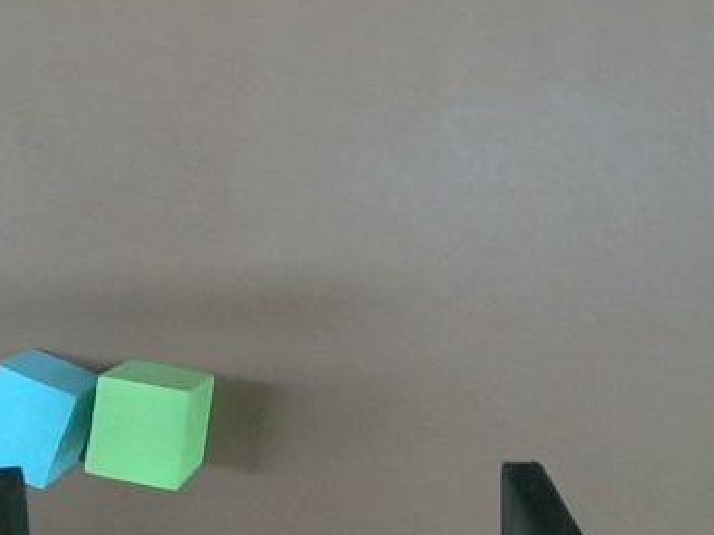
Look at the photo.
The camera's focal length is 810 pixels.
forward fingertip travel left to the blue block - 0.320 m.
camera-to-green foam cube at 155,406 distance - 0.484 m.
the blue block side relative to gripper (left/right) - Left.
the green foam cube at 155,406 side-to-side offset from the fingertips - 0.085 m to the left.
